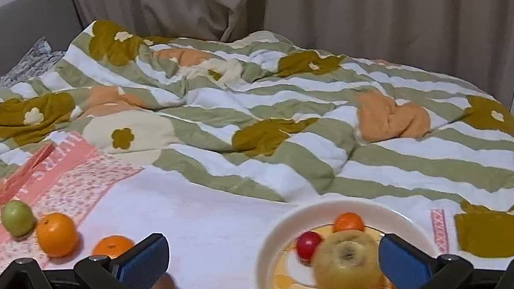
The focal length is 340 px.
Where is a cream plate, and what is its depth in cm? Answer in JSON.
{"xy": [403, 218], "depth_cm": 36.2}
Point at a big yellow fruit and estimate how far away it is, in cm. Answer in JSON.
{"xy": [348, 264], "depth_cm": 29.1}
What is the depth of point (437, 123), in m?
0.869
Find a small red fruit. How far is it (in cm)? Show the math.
Pixel: (307, 244)
Opposite edges: (299, 258), (314, 231)
Apparent span = √((314 − 299)² + (258 − 231)²) = 31 px
Actual span ≈ 3.3 cm
Depth = focal length × actual span ÷ apparent span = 340 × 3.3 ÷ 31 = 36.2 cm
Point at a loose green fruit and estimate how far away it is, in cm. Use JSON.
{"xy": [17, 218], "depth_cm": 36.8}
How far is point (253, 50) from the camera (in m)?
1.250
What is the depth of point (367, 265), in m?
0.287
